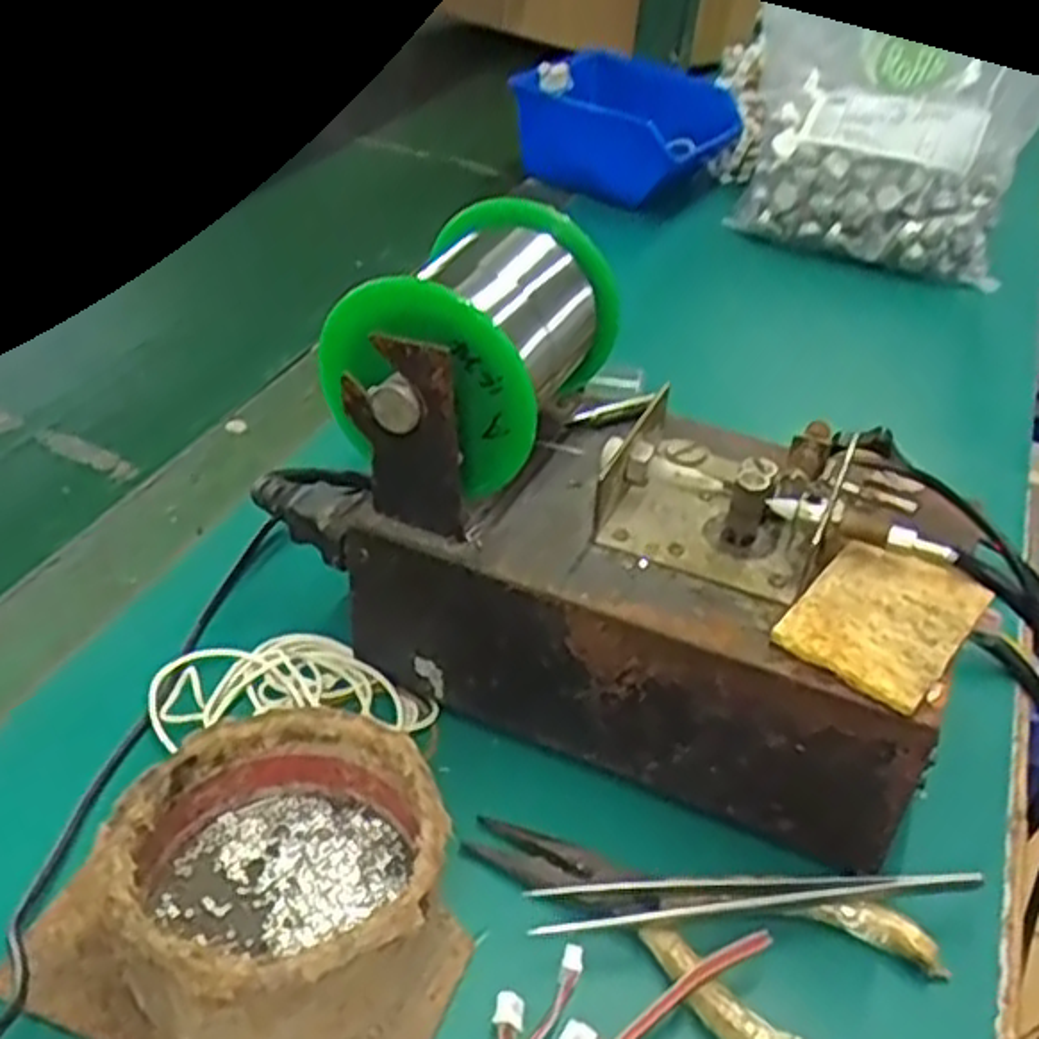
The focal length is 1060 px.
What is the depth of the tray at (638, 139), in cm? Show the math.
Edge pixels: (508, 82), (737, 139)
Physical size across the line of sight ≈ 16.6 cm
Apparent size = sqrt((737 - 508)^2 + (139 - 82)^2) = 236 px
Depth = focal length * physical size / apparent size = 1060 * 16.6 / 236 = 74.6 cm
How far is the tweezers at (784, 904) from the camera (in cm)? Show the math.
Edge pixels: (528, 932), (982, 876)
Physical size across the line of sight ≈ 12.8 cm
Apparent size = sqrt((982 - 528)^2 + (932 - 876)^2) = 457 px
Depth = focal length * physical size / apparent size = 1060 * 12.8 / 457 = 29.7 cm
